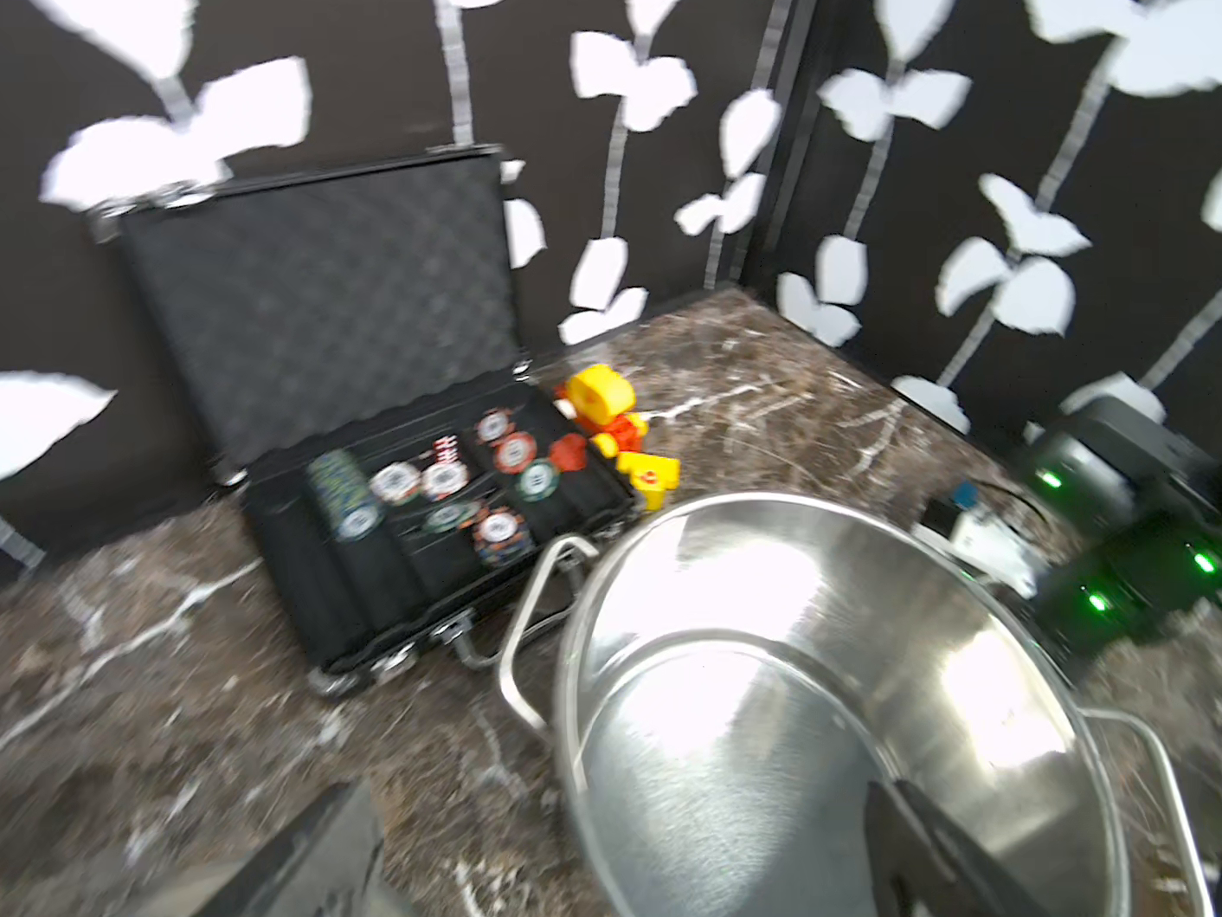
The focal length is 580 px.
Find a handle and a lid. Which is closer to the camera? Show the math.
Handle: at (1179, 821), depth ~ 25.2 cm
Lid: at (324, 287), depth ~ 47.3 cm
Depths: 25.2 < 47.3
Answer: handle
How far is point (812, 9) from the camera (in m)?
0.707
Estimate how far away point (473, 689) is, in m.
0.433
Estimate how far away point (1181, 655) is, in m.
0.526
